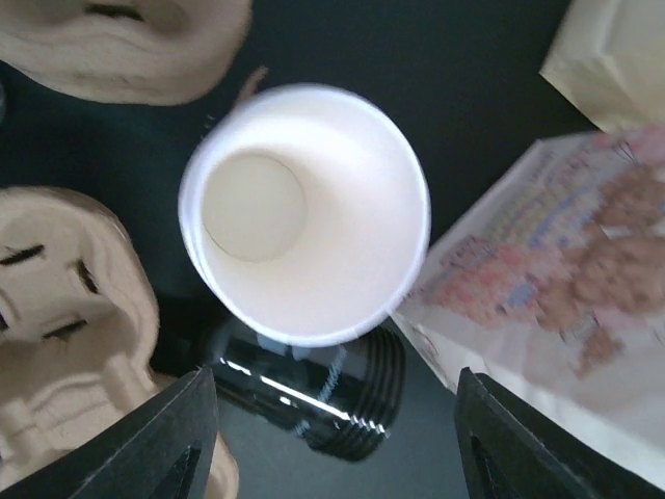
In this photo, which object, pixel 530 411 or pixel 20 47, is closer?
pixel 530 411

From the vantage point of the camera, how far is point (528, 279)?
24.8 cm

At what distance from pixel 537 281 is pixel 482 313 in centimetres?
3.8

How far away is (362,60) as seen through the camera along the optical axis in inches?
11.45

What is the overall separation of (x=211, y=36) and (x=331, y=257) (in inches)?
4.27

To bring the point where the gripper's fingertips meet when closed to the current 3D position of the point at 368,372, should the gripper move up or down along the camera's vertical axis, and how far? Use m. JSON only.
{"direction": "down", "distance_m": 0.036}

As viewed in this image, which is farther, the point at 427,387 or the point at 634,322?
the point at 427,387

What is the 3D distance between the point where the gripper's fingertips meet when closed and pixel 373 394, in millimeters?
147

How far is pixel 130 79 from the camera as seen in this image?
0.150m

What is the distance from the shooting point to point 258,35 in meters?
0.262

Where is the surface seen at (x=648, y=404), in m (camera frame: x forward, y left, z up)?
(0.157, -0.123, -0.059)

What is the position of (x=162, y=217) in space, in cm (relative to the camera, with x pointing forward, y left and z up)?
(25.5, 10.8, 2.2)

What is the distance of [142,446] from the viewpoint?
2.42 inches

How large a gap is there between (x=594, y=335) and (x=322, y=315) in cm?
13.5

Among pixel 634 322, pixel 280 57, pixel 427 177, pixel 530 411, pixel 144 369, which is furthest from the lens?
pixel 427 177

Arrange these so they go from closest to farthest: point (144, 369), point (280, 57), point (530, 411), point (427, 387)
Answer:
point (530, 411) < point (144, 369) < point (280, 57) < point (427, 387)

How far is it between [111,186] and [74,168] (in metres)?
0.021

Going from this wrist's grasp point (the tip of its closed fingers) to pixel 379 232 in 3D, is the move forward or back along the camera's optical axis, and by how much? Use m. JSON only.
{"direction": "forward", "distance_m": 0.084}

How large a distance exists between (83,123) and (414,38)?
0.233 m

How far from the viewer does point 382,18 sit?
292mm

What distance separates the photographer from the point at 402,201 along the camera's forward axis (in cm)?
16.9

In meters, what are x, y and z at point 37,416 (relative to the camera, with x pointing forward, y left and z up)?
(0.191, 0.140, -0.077)

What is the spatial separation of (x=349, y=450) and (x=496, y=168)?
0.255 m

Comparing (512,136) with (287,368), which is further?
(512,136)

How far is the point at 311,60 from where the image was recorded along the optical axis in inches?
10.92

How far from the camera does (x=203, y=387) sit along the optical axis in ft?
0.283

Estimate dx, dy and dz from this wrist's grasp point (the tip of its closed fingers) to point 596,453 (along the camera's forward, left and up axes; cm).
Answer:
(-3.8, -3.7, 0.4)
